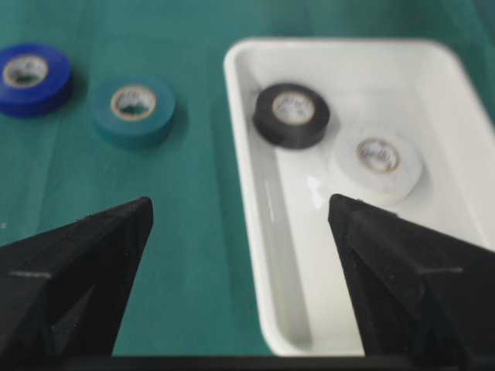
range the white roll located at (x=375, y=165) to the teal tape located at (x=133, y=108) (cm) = 21.4
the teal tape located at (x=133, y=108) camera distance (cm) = 44.3
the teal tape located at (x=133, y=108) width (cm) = 6.6
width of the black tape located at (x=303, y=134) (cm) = 6.3
